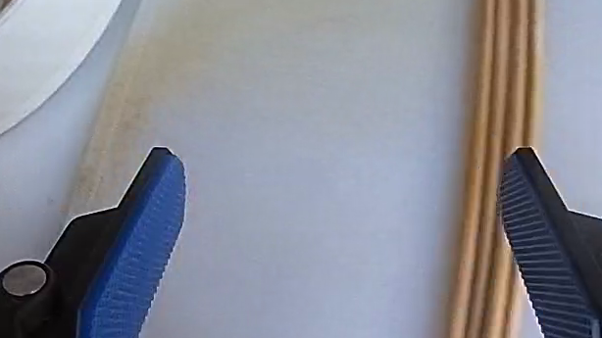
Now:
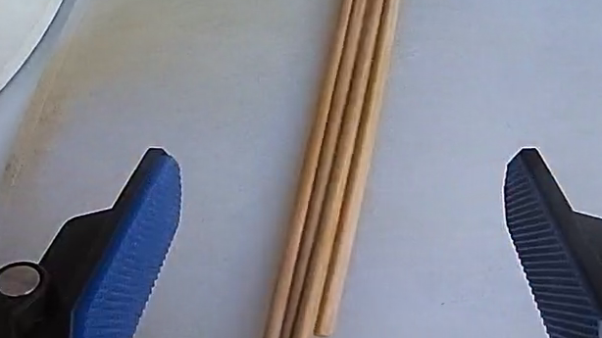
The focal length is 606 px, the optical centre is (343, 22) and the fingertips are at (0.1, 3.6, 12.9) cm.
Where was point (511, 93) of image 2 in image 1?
out of view
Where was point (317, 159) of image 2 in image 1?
[481, 176]
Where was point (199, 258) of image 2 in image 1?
[351, 281]
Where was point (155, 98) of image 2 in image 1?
[263, 103]
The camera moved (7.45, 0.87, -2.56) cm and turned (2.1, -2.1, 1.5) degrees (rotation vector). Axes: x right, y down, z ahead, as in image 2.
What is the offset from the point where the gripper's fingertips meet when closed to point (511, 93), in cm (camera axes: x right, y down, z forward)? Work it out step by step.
Match in image 1: out of view, so can't triangulate
Depth ≈ 25.0 cm
Right of the camera ≈ 7.1 cm
Down from the camera ≈ 3.0 cm
From the fingertips = (right, down, depth) - fingertips = (7.1, 3.0, 25.0) - (0.1, 3.6, 12.9) = (7.0, -0.6, 12.1) cm
Between the fingers? no
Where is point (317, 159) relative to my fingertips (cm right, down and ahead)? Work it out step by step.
Match in image 1: (481, 176)
Lens distortion: small
With the camera's turn undone = (481, 176) rotated by (-2.1, 2.1, -1.5) degrees = (510, 197)
Disparity in x = 510 - 317 = 193 px
Pixels from centre = 510 - 343 = 167 px
Depth = (focal length × move right - pixels from centre × move ahead) / disparity = (606 × 7.45 - 167 × (-2.56)) / 193 = (4514.7 - (-427.52)) / 193 = 4942.22 / 193 = 25.6 cm
Right of the camera = (x - centre x) × depth / focal length = (317 - 343) × 25.6 / 606 = -1.1 cm
Down from the camera = (y - centre y) × depth / focal length = (159 - 22) × 25.6 / 606 = 5.8 cm
From the fingertips = (right, down, depth) - fingertips = (-1.1, 5.8, 25.6) - (0.1, 3.6, 12.9) = (-1.2, 2.2, 12.7) cm
Between the fingers? no
